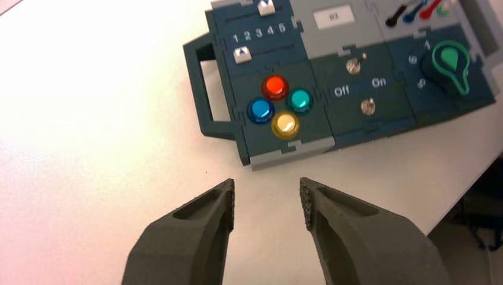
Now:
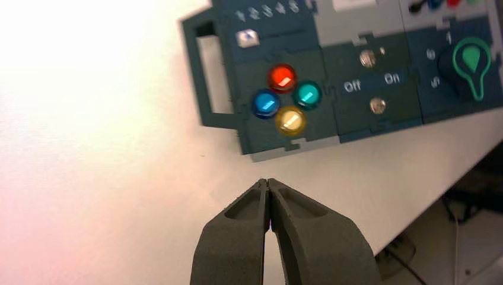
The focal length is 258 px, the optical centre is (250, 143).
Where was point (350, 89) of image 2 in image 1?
[339, 93]
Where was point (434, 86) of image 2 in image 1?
[420, 87]
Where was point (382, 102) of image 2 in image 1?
[371, 102]
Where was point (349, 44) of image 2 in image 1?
[335, 55]
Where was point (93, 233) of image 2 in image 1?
[97, 254]
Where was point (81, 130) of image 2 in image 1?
[94, 152]
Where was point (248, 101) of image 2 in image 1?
[245, 108]
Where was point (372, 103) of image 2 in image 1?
[363, 105]
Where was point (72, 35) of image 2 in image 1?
[93, 70]
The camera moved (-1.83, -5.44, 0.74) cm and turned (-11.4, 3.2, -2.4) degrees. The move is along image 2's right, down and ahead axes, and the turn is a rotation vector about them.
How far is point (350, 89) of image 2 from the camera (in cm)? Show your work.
Same point in image 1: (339, 93)
Lens distortion: small
Without the rotation = (339, 93) rotated by (11.4, -3.2, 2.4) degrees = (331, 42)
Disparity in y = 42 − 89 = -47 px
Pixels from centre = 42 − 143 = -101 px
Depth = (focal length × move down − pixels from centre × move ahead) ÷ disparity = (258 × (-5.44) − (-101) × 0.74) ÷ (-47) = (-1403.52 − (-74.74)) ÷ (-47) = -1328.78 ÷ (-47) = 28.3 cm
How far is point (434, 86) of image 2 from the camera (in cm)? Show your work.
Same point in image 1: (420, 87)
Lens distortion: small
Without the rotation = (420, 87) rotated by (11.4, -3.2, 2.4) degrees = (413, 41)
Disparity in y = 41 − 86 = -45 px
Pixels from centre = 41 − 143 = -102 px
Depth = (focal length × move down − pixels from centre × move ahead) ÷ disparity = (258 × (-5.44) − (-102) × 0.74) ÷ (-45) = (-1403.52 − (-75.48)) ÷ (-45) = -1328.04 ÷ (-45) = 29.5 cm
